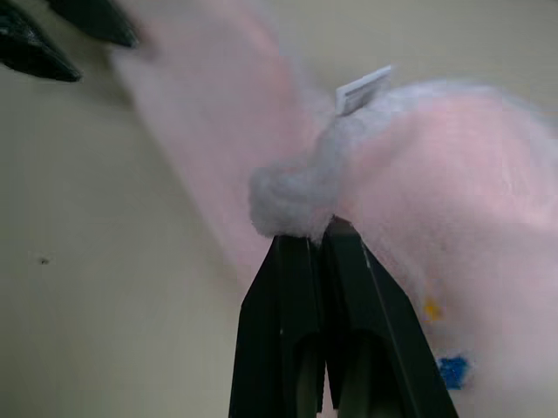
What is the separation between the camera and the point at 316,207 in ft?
0.269

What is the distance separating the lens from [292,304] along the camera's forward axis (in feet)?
0.203

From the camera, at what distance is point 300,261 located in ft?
0.226

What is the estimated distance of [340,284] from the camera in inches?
2.52

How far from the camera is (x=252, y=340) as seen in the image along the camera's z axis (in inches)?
2.36

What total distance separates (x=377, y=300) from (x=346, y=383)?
1.7cm

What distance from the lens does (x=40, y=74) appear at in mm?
159

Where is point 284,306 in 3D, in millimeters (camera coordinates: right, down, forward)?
(2, 17, 61)

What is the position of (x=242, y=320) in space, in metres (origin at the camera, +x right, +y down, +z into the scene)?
(-0.006, 0.021, 0.063)

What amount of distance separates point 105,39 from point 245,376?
207mm

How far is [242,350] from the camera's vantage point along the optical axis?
59 millimetres

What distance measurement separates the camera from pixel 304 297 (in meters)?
0.063

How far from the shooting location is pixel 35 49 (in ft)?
0.511

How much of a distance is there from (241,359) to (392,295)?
30 mm

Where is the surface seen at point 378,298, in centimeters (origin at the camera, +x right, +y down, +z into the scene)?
(1.9, 1.6, 6.2)
